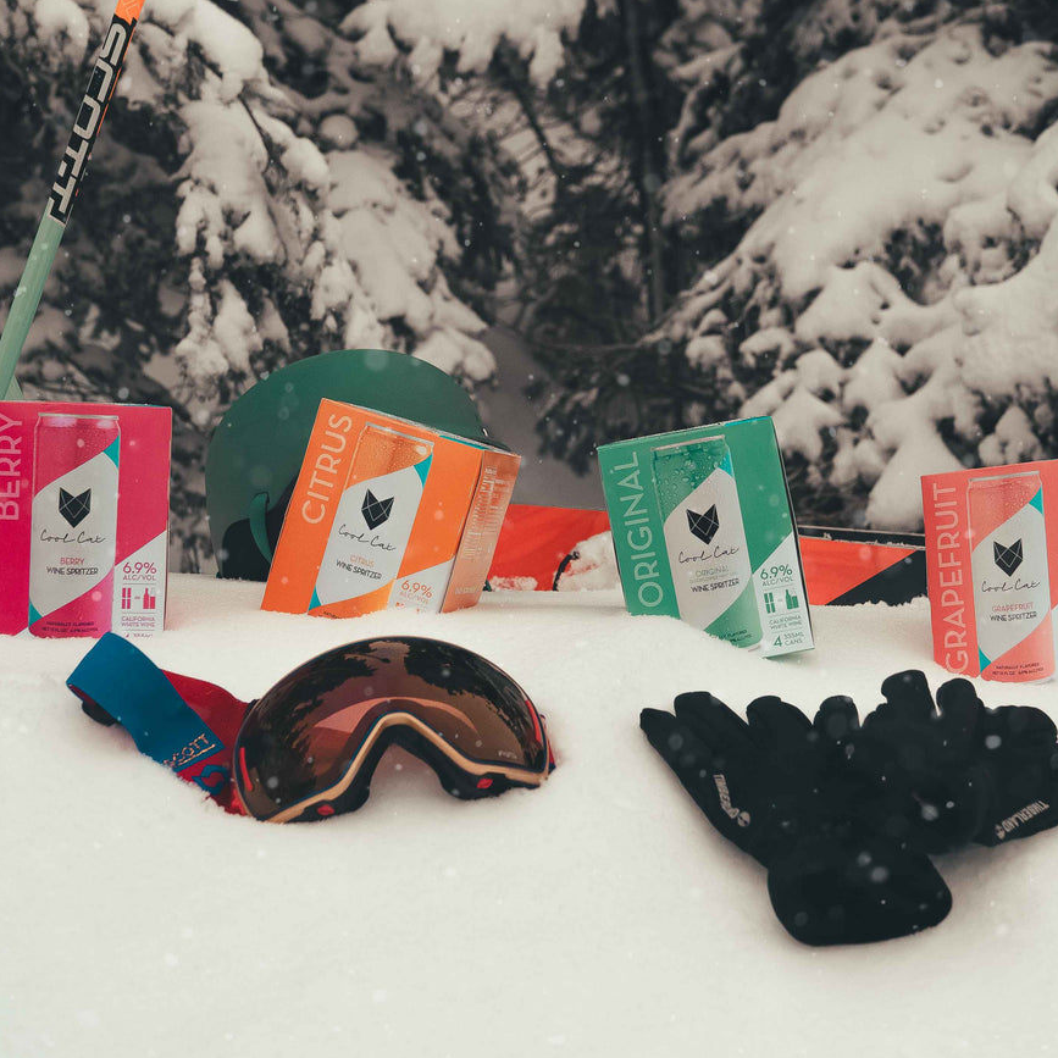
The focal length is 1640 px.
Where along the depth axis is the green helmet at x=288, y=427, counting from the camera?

1.176 meters.

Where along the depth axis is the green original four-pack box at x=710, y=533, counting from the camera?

0.999 meters.

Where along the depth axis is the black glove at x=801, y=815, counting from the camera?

0.749 meters.

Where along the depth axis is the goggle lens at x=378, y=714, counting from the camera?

0.749 meters.

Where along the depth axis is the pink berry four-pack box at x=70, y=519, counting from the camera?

0.955 meters.

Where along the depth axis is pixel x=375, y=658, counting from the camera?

0.788 meters.

